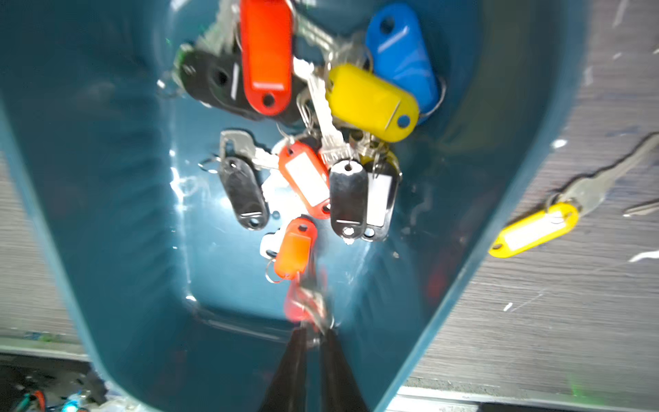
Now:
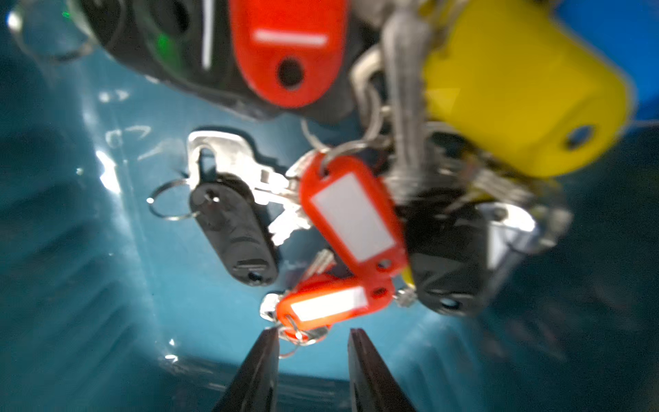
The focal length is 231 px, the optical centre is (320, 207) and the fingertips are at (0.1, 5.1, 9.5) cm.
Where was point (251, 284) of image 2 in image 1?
[251, 229]
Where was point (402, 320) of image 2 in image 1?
[352, 257]
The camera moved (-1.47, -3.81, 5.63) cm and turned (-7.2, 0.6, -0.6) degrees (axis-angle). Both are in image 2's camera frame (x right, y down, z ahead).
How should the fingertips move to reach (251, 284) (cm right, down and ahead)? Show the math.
In image 1: (251, 229)
Lens distortion: small
Corrected for the turn = (251, 229) rotated by (7.2, -0.6, 0.6) degrees = (249, 199)
Disparity in y = 199 - 284 = -85 px
Pixels from centre = 199 - 207 = -8 px
Depth = (focal length * move down - pixels from centre * move ahead) / disparity = (231 * (-3.81) - (-8) * 5.63) / (-85) = (-880.11 - (-45.04)) / (-85) = -835.07 / (-85) = 9.8 cm
Right of the camera: about -2.9 cm
Down from the camera: about 3.1 cm
From the fingertips = (right, down, depth) - fingertips = (-2.9, 3.1, 9.8) - (0.1, 5.1, 9.5) = (-3.0, -2.0, 0.3) cm
Would closing now pinch that exact spot? maybe
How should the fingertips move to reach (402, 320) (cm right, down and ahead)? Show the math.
In image 1: (352, 257)
Lens distortion: small
Corrected for the turn = (352, 257) rotated by (7.2, -0.6, 0.6) degrees = (349, 228)
Disparity in y = 228 - 320 = -92 px
Pixels from centre = 228 - 207 = 21 px
Depth = (focal length * move down - pixels from centre * move ahead) / disparity = (231 * (-3.81) - 21 * 5.63) / (-92) = (-880.11 - 118.23) / (-92) = -998.34 / (-92) = 10.9 cm
Right of the camera: about 3.9 cm
Down from the camera: about 5.0 cm
From the fingertips = (right, down, depth) - fingertips = (3.9, 5.0, 10.9) - (0.1, 5.1, 9.5) = (3.8, -0.1, 1.4) cm
Would closing now pinch that exact spot? maybe
